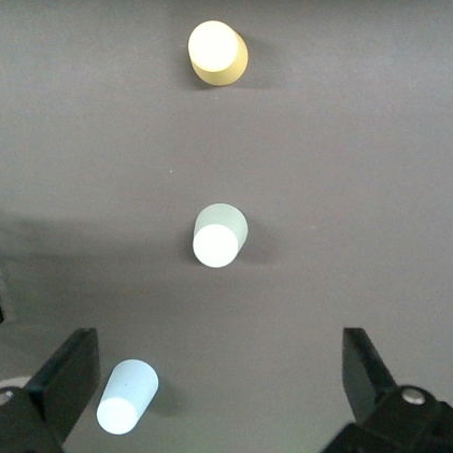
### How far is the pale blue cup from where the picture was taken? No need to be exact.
57 cm

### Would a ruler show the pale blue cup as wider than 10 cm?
no

